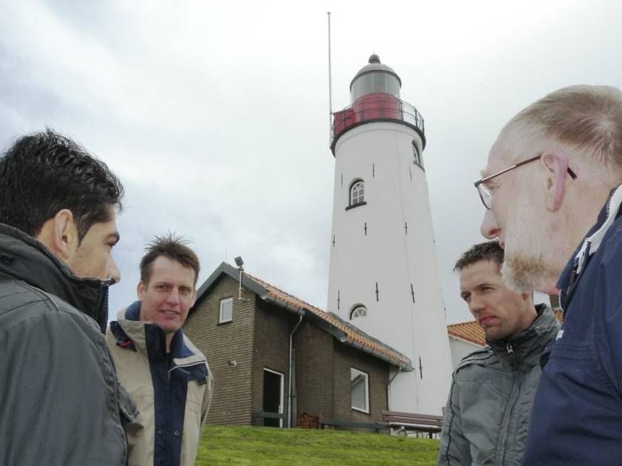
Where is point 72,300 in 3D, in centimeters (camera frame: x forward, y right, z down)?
(188, -71, 20)

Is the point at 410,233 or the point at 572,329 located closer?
the point at 572,329

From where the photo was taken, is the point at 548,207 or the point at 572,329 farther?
the point at 548,207

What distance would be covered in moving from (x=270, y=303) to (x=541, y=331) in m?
14.8

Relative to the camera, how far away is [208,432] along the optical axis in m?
12.6

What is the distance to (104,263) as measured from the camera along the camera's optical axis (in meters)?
2.31

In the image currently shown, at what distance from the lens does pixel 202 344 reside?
18.3 m

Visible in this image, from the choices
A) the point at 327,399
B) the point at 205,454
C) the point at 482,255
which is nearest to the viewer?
the point at 482,255

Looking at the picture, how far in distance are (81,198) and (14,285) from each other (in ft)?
1.67

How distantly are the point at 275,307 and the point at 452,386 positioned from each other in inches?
582

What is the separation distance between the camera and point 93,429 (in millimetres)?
1542

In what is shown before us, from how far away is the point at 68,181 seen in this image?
6.87 feet

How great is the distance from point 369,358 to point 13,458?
60.5 ft

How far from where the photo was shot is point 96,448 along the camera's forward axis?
1.52m

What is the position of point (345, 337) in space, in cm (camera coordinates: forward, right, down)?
(1769, 95, 292)

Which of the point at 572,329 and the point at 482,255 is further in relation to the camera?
the point at 482,255

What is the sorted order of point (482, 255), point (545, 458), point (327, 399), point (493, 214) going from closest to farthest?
point (545, 458), point (493, 214), point (482, 255), point (327, 399)

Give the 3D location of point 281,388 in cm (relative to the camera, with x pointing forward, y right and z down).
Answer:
(1780, -84, 436)

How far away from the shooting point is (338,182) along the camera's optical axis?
24.0 m

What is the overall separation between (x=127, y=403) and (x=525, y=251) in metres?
1.26

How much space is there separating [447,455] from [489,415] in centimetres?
38

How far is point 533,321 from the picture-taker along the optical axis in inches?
145

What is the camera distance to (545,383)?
1539mm
